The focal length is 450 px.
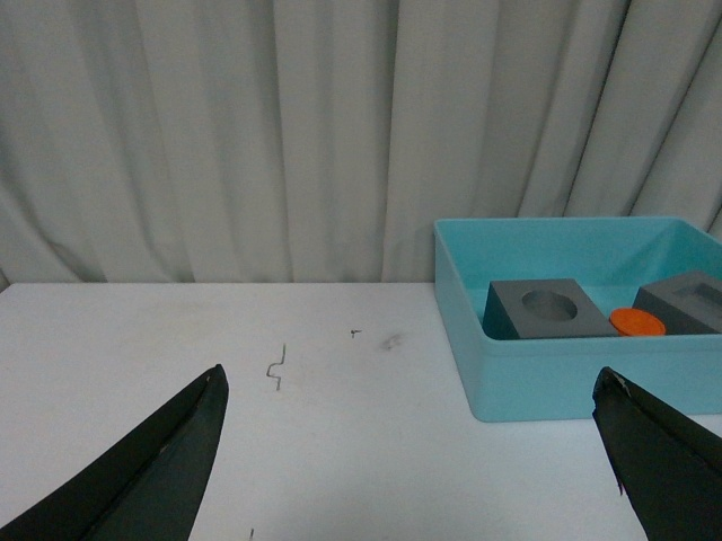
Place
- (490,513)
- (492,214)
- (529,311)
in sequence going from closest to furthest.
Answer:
(490,513)
(529,311)
(492,214)

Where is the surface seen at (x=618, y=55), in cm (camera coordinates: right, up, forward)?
(26.5, 22.7, 45.7)

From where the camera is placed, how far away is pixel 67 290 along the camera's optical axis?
0.61 meters

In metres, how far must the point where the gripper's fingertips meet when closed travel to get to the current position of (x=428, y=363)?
0.39

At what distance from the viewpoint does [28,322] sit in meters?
0.55

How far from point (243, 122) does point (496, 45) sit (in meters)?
0.28

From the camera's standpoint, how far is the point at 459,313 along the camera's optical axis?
0.44 meters

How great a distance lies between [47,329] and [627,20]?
722 mm

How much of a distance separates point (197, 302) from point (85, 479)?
545 mm

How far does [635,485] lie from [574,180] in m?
0.53

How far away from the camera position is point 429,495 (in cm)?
35.5

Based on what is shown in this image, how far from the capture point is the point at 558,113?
48.4 cm

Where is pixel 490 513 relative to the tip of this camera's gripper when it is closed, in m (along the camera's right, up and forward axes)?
(0.090, -0.159, 0.240)

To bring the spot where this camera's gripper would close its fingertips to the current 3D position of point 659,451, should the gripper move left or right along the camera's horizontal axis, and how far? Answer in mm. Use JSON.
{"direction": "right", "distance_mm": 45}

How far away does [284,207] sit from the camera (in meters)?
0.56

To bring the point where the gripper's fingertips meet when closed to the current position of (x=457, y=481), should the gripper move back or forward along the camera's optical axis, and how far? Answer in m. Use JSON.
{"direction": "forward", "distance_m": 0.263}

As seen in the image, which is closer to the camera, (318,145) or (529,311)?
(529,311)

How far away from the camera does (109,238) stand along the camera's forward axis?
0.57 meters

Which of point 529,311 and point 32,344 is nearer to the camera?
point 529,311

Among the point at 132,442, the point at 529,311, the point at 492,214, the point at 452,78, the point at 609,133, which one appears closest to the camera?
the point at 132,442

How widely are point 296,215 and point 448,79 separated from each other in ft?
0.76

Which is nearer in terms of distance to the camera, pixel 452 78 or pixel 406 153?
pixel 452 78

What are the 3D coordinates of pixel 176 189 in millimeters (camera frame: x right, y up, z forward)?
(-215, 102, 526)

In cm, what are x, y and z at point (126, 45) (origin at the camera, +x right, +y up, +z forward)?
(-23.8, 23.6, 45.5)

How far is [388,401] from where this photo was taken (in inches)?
17.30

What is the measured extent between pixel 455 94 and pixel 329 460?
14.88 inches

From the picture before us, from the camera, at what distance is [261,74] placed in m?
0.47
